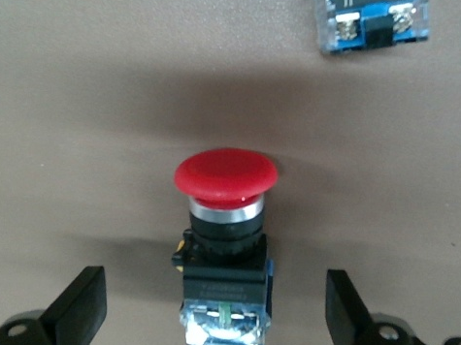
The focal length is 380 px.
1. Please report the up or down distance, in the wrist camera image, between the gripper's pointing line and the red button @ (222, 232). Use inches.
1.2 inches up
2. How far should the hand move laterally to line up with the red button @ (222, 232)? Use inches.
0.1 inches right
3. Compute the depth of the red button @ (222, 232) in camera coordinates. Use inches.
5.4 inches
